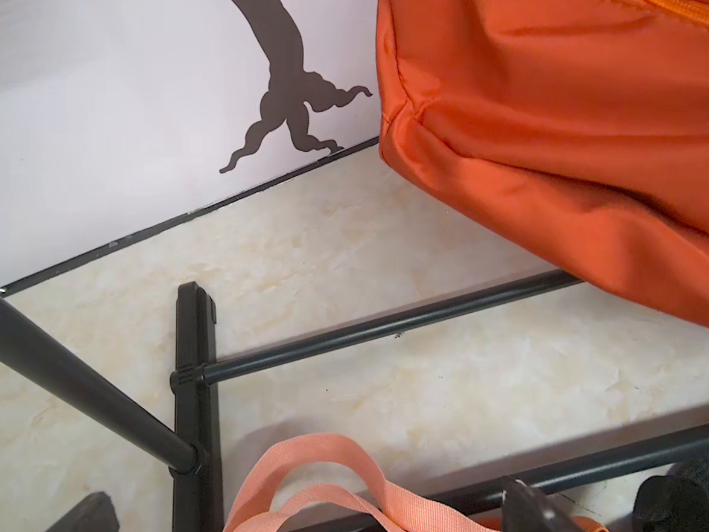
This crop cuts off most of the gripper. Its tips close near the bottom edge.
[request] How far do I shift left or right to line up with the orange bag at column 639, row 115?
[reply] 0.171 m to the right
[request] How much left-right adjustment before the fingers are lined up with the strap at column 405, row 512?
[reply] 0.066 m to the right
[request] Still short of the orange bag at column 639, row 115 after the jaws advance 0.07 m straight ahead?
[reply] yes
